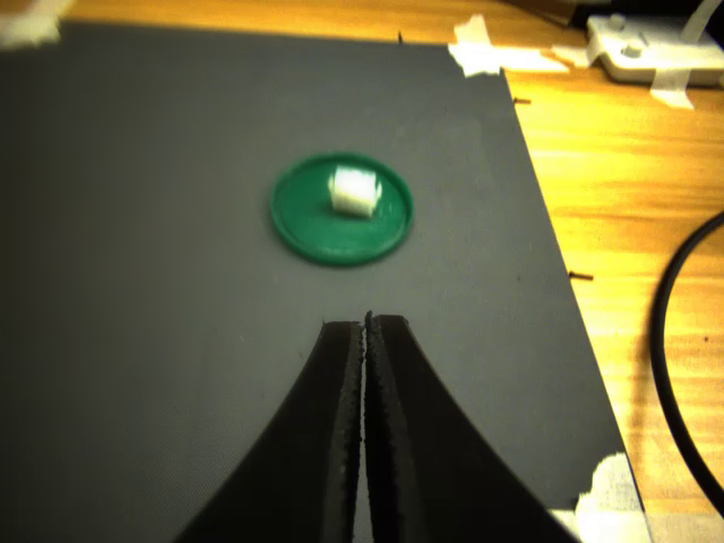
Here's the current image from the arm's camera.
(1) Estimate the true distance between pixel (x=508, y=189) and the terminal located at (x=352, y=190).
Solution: Just about 11 cm.
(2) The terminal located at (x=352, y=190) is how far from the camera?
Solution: Depth: 40 cm.
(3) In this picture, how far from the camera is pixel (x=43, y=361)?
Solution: 34 cm, roughly.
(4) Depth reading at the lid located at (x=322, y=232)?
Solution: Looks like 40 cm.
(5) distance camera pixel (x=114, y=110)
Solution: Pixel (x=114, y=110) sits about 46 cm away.
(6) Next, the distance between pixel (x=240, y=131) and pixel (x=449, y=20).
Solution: Estimated: 22 cm.
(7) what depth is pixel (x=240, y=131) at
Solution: I'd estimate 46 cm.
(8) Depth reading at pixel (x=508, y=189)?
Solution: 45 cm.
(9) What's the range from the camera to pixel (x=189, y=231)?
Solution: 40 cm or so.
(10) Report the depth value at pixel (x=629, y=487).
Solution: Around 32 cm.
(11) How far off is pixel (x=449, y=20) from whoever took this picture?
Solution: I'd say 57 cm.
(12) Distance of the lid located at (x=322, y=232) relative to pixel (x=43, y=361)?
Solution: It comes to 16 cm.
